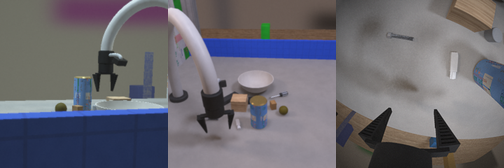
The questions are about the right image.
[request] What is the depth value of the plug at <453, 64>? Measure in cm.
[reply] About 15.1 centimetres.
[request] What's the straight distance from the bolt at <400, 36> over to the block at <472, 14>? Measure in cm.
[reply] About 12.7 centimetres.
[request] Work out how far the spot at pixel <485, 34> is from the camera's viewpoint. Measure in cm.
[reply] About 12.2 centimetres.
[request] How far is the block at <472, 14> from me, looking through this camera? Measure in cm.
[reply] About 7.4 centimetres.
[request] How far from the camera would you say the cylinder at <493, 35> is? Measure in cm.
[reply] About 10.0 centimetres.
[request] please estimate depth for the bolt at <400, 36>
Measure in cm.
[reply] About 14.0 centimetres.
[request] What's the distance from my viewpoint to the spot at pixel <341, 84>? Measure in cm.
[reply] About 20.5 centimetres.
